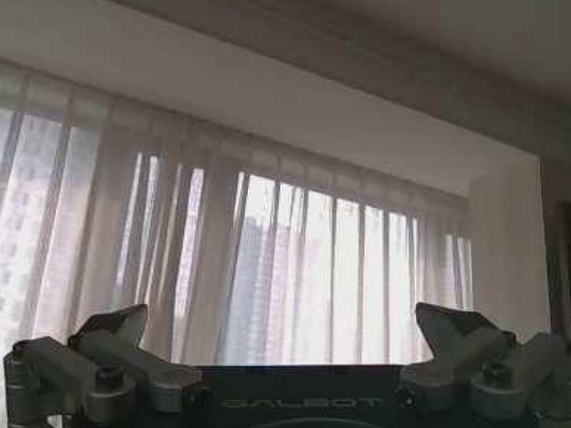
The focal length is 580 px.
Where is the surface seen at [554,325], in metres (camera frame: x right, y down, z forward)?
(1.021, 0.421, 2.294)

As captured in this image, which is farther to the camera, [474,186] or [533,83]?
[474,186]

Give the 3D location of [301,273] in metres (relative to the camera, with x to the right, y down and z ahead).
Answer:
(0.077, 0.293, 2.934)

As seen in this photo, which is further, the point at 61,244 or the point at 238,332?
the point at 238,332

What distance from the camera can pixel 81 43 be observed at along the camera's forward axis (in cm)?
201.0

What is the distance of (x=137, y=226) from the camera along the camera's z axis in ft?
8.300

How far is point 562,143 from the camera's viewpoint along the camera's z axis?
265.7 centimetres

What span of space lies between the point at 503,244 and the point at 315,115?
104.6 centimetres

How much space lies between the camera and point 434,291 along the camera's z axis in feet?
10.900

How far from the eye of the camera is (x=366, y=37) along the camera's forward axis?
84.60 inches

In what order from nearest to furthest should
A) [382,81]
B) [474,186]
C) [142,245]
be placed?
1. [382,81]
2. [142,245]
3. [474,186]

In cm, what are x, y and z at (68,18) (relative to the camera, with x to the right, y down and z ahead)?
(-71.9, -64.9, 185.4)

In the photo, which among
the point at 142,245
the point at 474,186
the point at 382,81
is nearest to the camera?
the point at 382,81

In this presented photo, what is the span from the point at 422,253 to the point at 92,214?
1.853 meters

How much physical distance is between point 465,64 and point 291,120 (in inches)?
29.47

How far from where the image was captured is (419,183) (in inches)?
136.47

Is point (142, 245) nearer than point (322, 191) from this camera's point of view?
Yes

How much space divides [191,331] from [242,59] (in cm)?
123.4

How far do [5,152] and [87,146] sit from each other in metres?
0.339

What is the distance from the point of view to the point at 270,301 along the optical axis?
2.811 meters

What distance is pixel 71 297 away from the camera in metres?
2.333

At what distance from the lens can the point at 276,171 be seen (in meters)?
2.984

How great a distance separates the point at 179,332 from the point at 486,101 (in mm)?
1635
